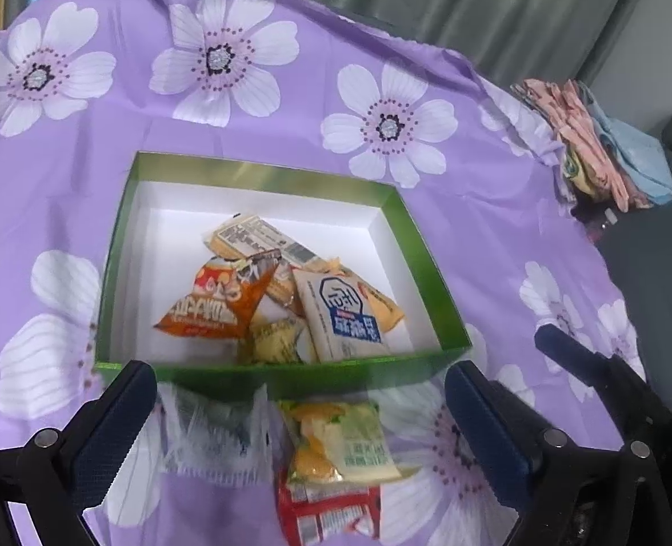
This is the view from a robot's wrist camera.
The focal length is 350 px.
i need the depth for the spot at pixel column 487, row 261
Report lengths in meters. approx. 0.478 m
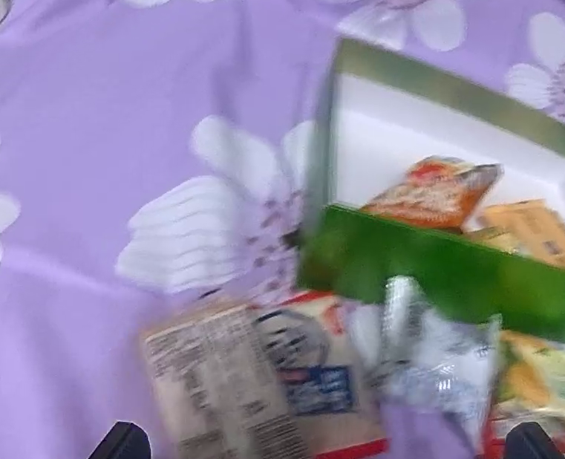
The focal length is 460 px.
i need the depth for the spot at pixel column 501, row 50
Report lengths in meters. approx. 0.530 m
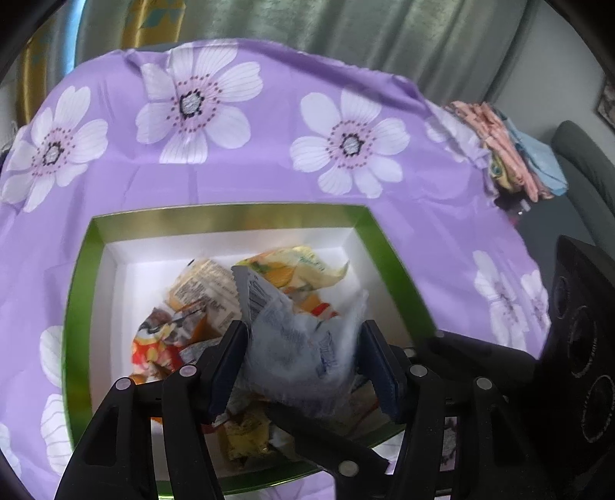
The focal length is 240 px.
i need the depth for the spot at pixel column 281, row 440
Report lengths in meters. approx. 0.111 m
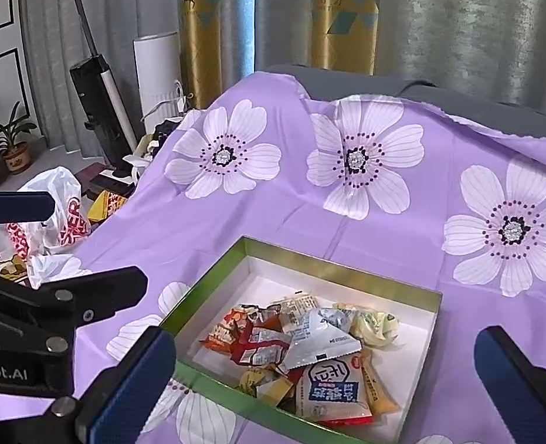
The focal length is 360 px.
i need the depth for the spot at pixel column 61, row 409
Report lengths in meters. approx. 0.070 m
